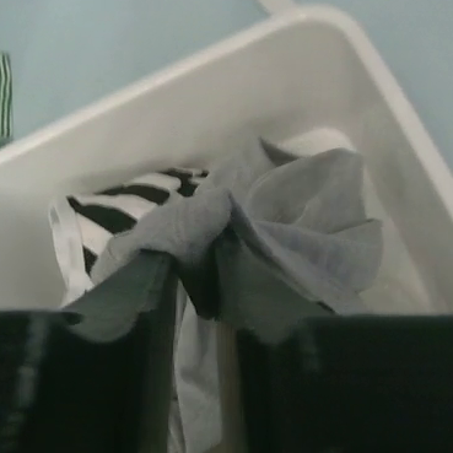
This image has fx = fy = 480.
Estimate the distance from the fingertips to the white plastic basket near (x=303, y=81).
[1] 267 millimeters
[2] 524 millimeters
Answer: [1]
